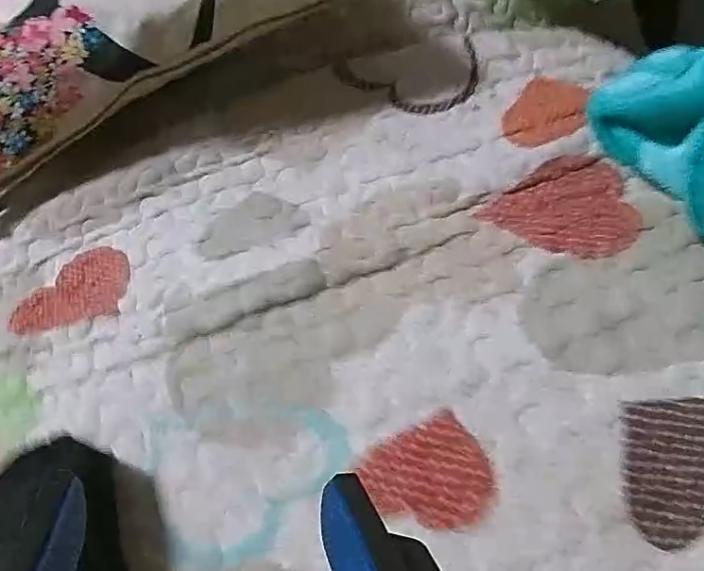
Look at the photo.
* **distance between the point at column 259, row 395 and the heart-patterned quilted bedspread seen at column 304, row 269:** 8 centimeters
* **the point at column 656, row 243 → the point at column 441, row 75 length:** 22 centimeters
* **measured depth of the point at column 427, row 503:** 23 centimeters
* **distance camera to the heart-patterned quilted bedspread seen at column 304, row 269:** 33 centimeters
